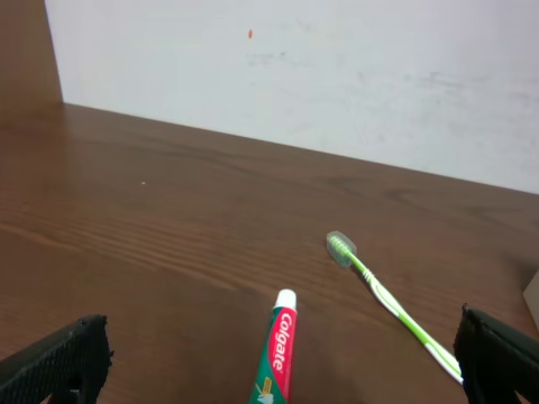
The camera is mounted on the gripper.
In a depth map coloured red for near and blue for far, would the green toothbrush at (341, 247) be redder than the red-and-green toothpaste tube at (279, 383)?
no
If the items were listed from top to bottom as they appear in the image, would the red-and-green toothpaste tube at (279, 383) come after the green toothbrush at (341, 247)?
yes
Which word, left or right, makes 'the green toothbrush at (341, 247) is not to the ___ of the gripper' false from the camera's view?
right
